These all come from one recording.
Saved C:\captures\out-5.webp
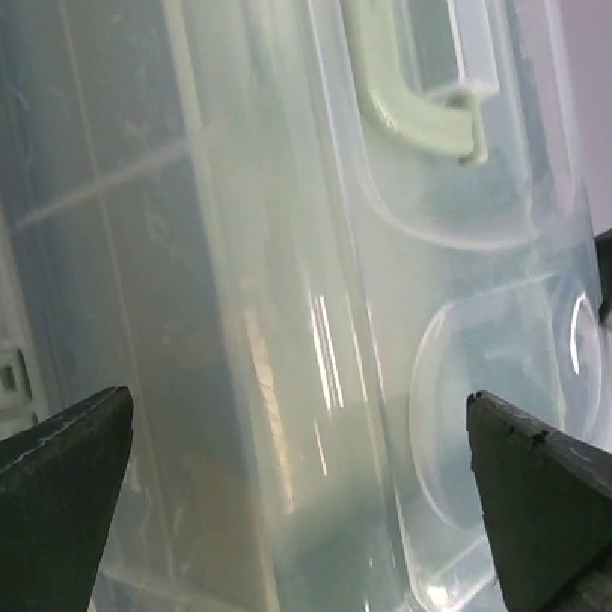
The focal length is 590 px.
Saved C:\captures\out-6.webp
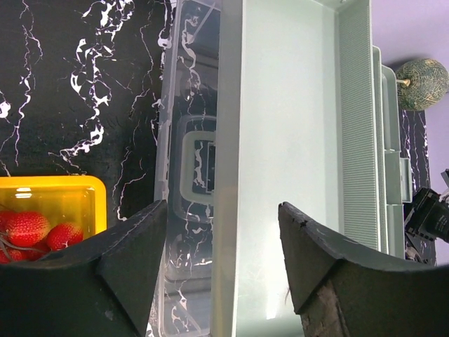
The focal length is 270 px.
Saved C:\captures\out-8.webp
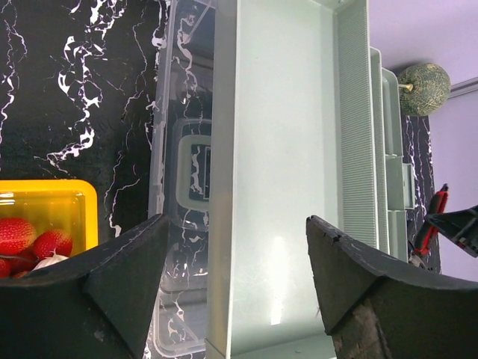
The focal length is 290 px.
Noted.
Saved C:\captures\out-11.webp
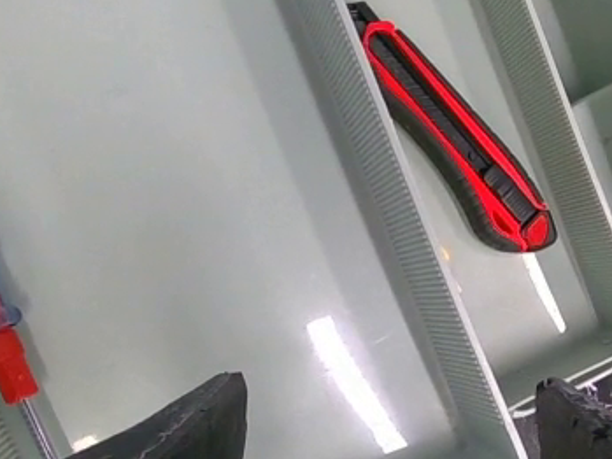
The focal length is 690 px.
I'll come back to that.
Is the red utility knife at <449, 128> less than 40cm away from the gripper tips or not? Yes.
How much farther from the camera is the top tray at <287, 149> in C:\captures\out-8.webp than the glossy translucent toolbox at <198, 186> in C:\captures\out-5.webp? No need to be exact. 16cm.
